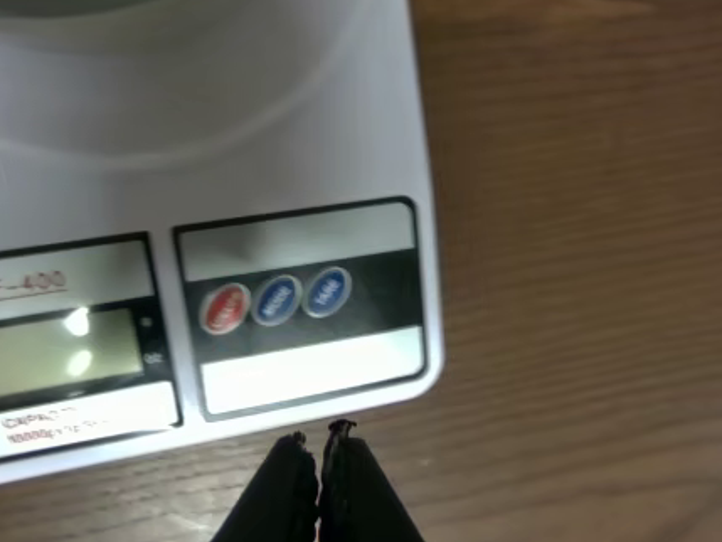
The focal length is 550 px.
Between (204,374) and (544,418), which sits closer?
(204,374)

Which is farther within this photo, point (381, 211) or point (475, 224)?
point (475, 224)

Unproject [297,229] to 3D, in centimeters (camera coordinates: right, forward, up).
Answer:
(-1.8, 15.0, 1.1)

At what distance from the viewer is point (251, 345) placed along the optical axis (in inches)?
5.97

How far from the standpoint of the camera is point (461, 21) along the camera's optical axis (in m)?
0.181

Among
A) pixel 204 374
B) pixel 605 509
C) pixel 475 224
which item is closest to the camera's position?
pixel 204 374

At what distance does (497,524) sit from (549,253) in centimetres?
9.7

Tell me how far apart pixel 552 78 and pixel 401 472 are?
0.143m

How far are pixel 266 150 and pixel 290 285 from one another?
0.121 feet

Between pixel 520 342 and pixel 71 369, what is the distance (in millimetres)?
143

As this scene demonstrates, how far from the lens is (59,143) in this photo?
0.420 feet

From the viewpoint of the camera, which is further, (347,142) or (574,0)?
(574,0)

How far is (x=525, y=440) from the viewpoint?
7.73 inches

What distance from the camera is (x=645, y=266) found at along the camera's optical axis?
20.6cm

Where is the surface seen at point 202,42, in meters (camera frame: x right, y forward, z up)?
(-0.039, 0.133, 0.056)

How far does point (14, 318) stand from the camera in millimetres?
132

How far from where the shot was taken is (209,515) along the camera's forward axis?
168 millimetres

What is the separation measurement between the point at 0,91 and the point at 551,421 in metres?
0.194

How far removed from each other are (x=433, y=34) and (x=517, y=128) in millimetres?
42

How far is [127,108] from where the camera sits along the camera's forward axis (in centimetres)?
13.0

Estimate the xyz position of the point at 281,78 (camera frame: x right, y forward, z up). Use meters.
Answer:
(-0.021, 0.140, 0.050)

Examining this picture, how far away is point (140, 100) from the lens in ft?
0.427

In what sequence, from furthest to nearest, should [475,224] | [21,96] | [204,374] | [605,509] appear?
[605,509] → [475,224] → [204,374] → [21,96]
